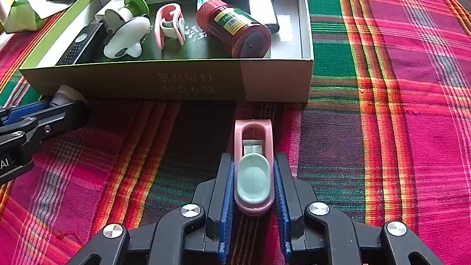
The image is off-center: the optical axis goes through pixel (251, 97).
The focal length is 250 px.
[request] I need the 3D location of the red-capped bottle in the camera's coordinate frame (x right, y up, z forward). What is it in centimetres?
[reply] (-0.3, 3.6, 15.6)
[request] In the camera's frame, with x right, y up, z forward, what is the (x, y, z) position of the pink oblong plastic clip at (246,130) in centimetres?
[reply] (-0.2, -1.6, 11.8)
